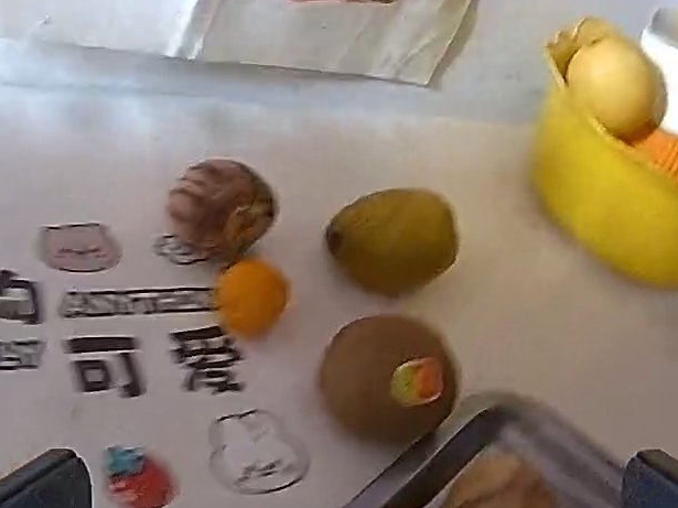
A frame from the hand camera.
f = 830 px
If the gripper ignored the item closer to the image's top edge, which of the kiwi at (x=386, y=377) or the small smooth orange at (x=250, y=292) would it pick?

the kiwi

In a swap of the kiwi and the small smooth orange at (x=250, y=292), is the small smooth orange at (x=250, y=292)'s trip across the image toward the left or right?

right

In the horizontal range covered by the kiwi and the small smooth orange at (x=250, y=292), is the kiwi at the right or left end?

right

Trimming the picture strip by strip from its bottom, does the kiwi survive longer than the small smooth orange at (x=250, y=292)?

no

